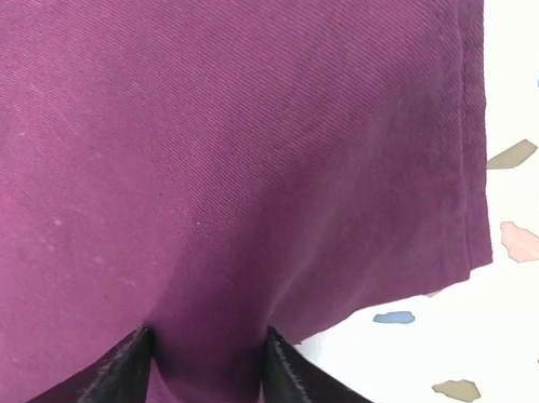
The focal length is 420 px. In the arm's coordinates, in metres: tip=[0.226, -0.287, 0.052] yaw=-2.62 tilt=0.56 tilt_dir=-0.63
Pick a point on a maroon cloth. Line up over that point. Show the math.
Maroon cloth: at (207, 172)
Where the gripper would land: (206, 332)
Offset right in the picture ≈ 0.004 m
Offset up in the picture ≈ 0.058 m
Picture right, in the arm's axes = (cos(yaw), sin(yaw)) = (cos(-2.62), sin(-2.62)) = (-0.867, -0.498)
Picture up, in the arm's axes = (-sin(yaw), cos(yaw)) = (0.498, -0.867)
Move = offset right · picture right + offset up · picture up = 0.004 · (-0.867, -0.498) + 0.058 · (0.498, -0.867) = (0.025, -0.052) m
Target = tip + move = (0.226, -0.287) + (0.025, -0.052) = (0.251, -0.339) m
Distance to move = √(0.025² + (-0.052)²) = 0.058 m
Lined up before the move (within 0.02 m)? 0.058 ≥ 0.02, so no
